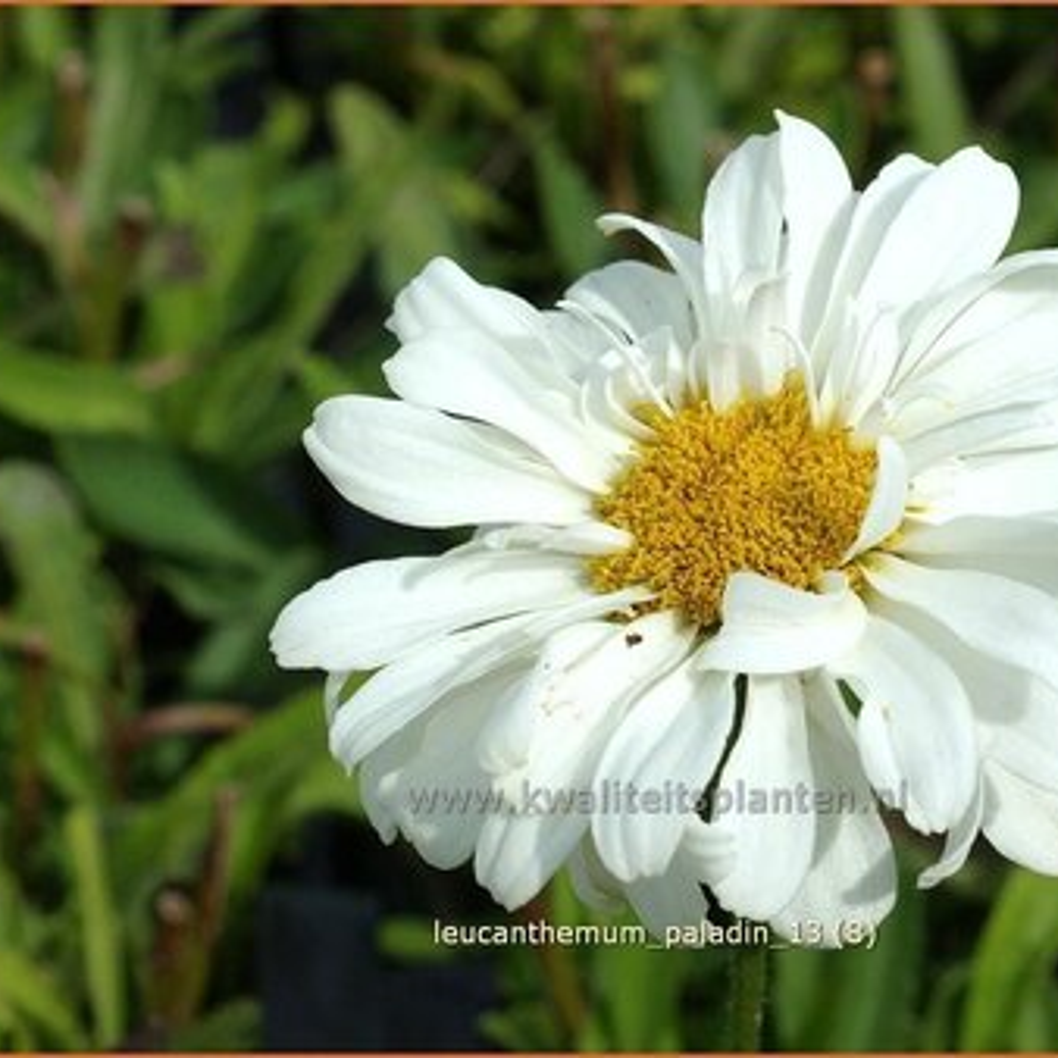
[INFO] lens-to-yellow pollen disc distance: 25.0 centimetres
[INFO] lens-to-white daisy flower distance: 24.9 centimetres
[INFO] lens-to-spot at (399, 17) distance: 47.5 centimetres
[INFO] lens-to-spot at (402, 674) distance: 24.3 centimetres
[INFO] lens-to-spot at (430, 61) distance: 47.4 centimetres
